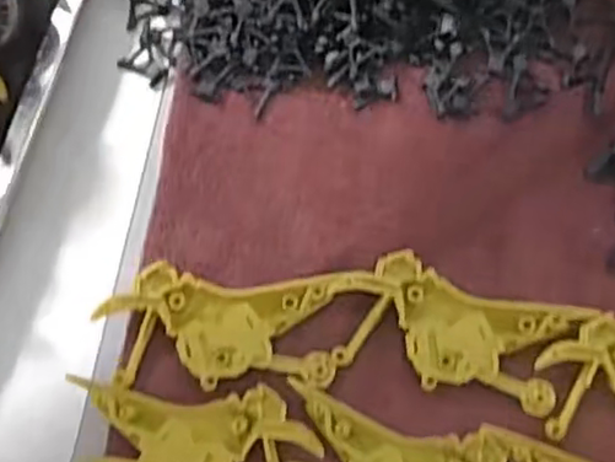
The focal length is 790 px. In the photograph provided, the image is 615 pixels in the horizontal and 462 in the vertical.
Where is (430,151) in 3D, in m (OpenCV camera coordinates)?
(0.054, -0.035, 0.344)

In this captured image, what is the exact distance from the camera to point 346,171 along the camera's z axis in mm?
347

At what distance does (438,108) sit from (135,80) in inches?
5.52

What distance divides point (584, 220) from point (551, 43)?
0.080 m

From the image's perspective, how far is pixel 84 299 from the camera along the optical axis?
14.12 inches

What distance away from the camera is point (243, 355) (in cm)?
33.2

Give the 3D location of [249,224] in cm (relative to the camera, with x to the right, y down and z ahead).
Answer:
(-2.5, -0.3, 34.8)

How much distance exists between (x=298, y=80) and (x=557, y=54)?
11.6 centimetres

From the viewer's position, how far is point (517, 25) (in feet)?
1.122

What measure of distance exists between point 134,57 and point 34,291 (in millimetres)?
115

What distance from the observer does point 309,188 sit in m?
0.348

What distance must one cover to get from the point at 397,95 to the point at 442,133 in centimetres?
2.7

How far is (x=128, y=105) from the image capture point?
36.7 cm

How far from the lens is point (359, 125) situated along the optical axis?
34.9cm

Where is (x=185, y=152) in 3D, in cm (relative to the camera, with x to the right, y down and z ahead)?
(-5.4, -3.5, 35.2)

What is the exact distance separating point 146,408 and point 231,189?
9.9cm

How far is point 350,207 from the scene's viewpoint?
343mm

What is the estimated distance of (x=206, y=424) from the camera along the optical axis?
12.95 inches

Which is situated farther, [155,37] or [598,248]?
[155,37]
